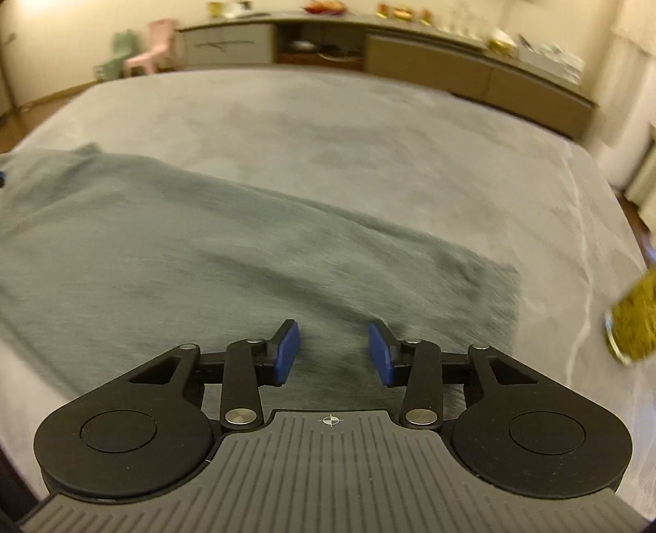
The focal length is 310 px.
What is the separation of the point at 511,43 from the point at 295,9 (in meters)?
1.185

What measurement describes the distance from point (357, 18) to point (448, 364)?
1728 mm

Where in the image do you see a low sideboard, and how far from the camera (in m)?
(410, 53), 1.079 m

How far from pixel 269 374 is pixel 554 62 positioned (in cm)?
183.6

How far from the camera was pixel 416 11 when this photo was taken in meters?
1.128

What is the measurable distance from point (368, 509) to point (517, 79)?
153.7 cm

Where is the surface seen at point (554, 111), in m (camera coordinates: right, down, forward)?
(1.037, -0.734, 1.026)

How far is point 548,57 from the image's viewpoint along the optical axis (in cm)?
102.5

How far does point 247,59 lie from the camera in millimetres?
1283

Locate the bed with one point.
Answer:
(369, 135)

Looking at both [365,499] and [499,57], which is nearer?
[365,499]

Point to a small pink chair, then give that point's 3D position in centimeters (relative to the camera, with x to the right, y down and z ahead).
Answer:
(156,46), at (-127.9, -157.1, 147.5)

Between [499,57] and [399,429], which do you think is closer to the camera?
[399,429]

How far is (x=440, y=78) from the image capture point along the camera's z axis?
1123 mm

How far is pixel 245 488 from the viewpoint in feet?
0.140

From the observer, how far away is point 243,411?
2.41 inches

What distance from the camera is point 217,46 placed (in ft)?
4.066

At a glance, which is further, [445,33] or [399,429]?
[445,33]

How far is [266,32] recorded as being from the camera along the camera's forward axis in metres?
1.148

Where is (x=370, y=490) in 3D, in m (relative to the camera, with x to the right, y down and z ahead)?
(0.006, 0.040, 0.044)

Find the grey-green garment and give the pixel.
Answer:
(197, 254)
